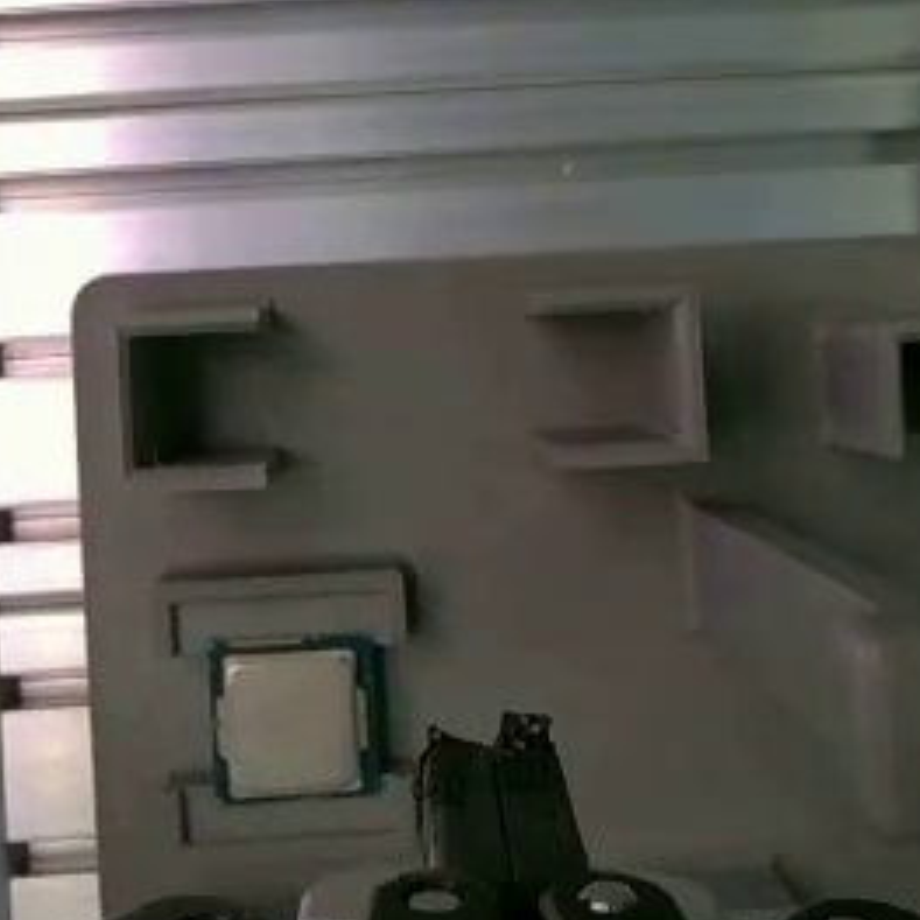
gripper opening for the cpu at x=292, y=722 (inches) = 1.6
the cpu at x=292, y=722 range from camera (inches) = 12.4
